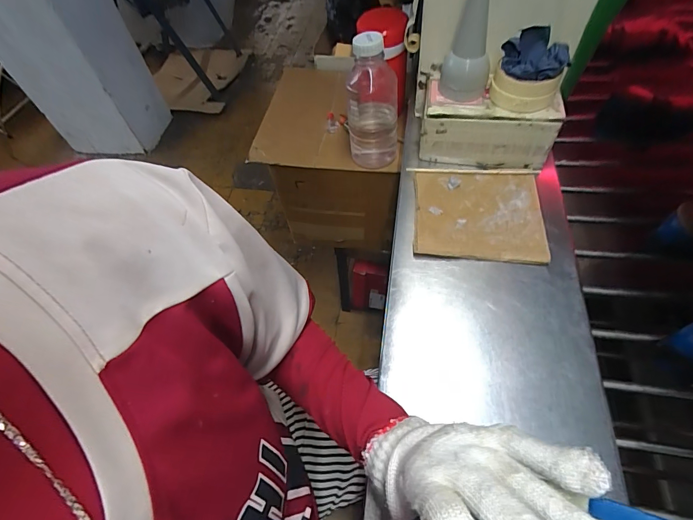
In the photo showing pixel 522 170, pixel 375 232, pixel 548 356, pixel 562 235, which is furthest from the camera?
pixel 375 232

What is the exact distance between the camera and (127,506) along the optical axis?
0.16 meters

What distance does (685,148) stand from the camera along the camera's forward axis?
656 mm

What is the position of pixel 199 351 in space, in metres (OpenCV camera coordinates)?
(-0.086, 0.053, 0.216)

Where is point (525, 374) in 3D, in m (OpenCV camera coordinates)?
(0.196, 0.126, 0.408)

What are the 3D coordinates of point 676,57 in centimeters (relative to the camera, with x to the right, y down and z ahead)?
(71.0, -43.6, 81.0)

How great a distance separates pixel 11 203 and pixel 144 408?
4.26 inches

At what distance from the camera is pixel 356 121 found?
66.9 cm

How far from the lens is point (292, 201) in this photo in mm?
872

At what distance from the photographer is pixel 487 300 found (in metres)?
0.46

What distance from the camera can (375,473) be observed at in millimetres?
277

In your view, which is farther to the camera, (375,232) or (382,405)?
(375,232)

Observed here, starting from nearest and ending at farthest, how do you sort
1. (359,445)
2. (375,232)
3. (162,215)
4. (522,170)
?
1. (162,215)
2. (359,445)
3. (522,170)
4. (375,232)

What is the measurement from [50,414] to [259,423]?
139 millimetres

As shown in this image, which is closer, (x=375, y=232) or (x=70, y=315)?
(x=70, y=315)

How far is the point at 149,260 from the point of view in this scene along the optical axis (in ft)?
0.62

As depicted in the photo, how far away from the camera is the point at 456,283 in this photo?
18.94 inches

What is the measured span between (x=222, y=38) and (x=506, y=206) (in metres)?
2.55

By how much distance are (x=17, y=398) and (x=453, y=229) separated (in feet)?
1.58

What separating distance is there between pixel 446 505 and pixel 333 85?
90.6 centimetres

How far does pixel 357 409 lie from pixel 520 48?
51.8 centimetres

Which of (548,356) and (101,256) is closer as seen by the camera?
(101,256)

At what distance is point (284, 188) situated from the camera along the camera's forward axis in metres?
0.84
